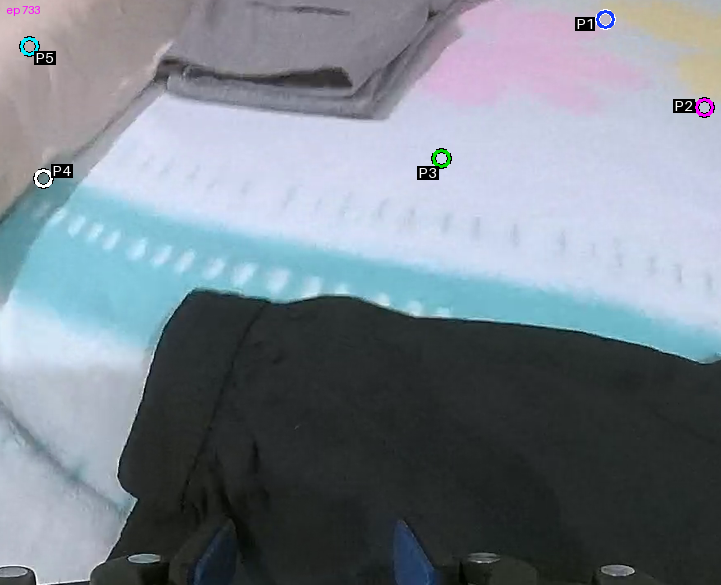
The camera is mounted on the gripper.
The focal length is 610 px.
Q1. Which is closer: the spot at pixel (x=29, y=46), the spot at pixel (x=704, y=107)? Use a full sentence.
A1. Of the spot at pixel (x=29, y=46) and the spot at pixel (x=704, y=107), the one in front from the camera's view is the spot at pixel (x=29, y=46).

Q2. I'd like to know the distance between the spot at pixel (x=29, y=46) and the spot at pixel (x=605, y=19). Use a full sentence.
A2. As the crow flies, the spot at pixel (x=29, y=46) to the spot at pixel (x=605, y=19) is 509 mm.

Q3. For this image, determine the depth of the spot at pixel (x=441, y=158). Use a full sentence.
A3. Relative to the camera, the spot at pixel (x=441, y=158) sits at a depth of 380 mm.

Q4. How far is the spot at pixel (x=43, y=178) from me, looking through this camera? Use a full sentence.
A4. The spot at pixel (x=43, y=178) sits 384 mm from the camera.

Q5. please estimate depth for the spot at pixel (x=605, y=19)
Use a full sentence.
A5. In camera coordinates, the spot at pixel (x=605, y=19) has a depth of 549 mm.

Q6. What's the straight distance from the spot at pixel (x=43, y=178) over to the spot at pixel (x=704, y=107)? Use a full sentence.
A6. distance from the spot at pixel (x=43, y=178) to the spot at pixel (x=704, y=107) is roughly 506 mm

